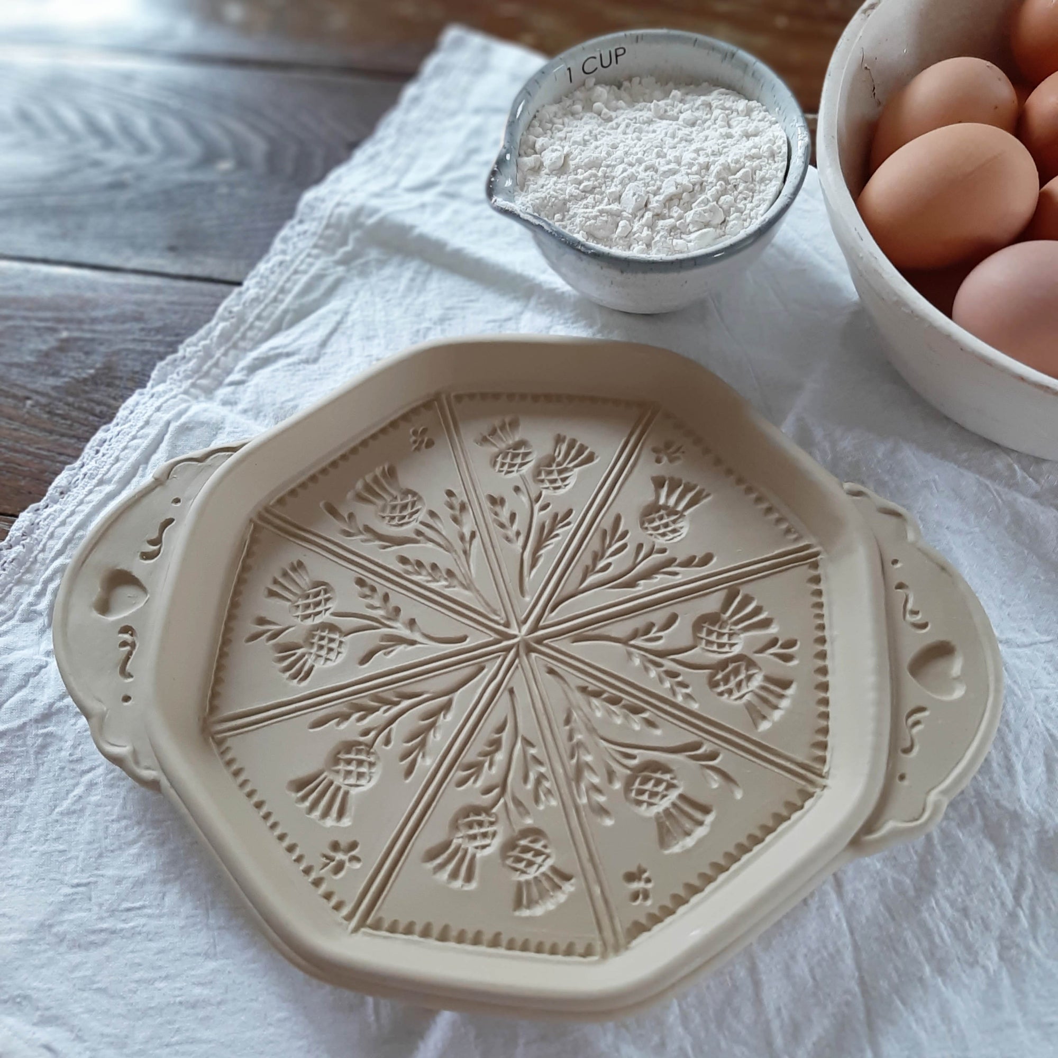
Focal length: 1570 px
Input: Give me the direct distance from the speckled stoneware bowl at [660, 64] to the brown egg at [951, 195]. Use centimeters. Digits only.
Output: 12.9
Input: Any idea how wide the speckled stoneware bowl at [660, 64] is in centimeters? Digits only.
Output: 10.4
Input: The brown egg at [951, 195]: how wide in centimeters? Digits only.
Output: 4.3
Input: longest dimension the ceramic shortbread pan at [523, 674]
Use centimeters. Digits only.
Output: 31.0
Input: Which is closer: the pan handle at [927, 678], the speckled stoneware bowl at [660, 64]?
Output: pan handle
